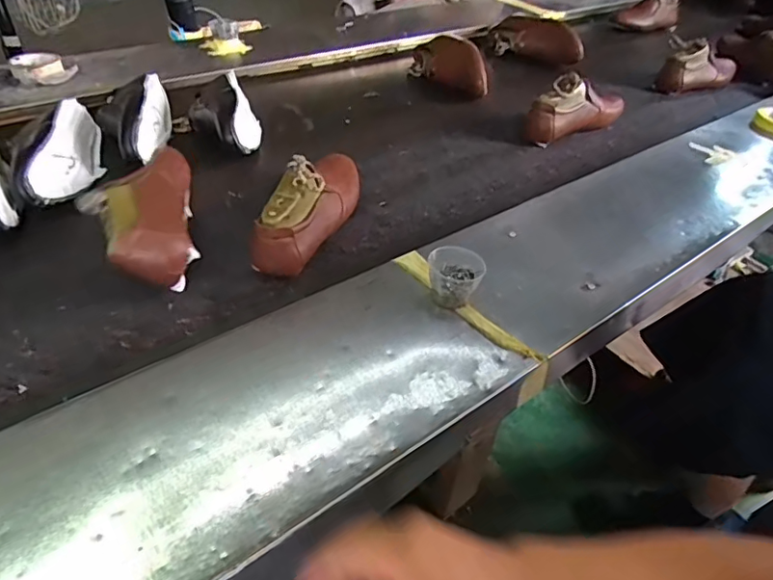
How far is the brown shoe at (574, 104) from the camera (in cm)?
109.2
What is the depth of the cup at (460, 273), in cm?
62.6
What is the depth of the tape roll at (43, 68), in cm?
103.2
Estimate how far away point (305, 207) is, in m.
0.72
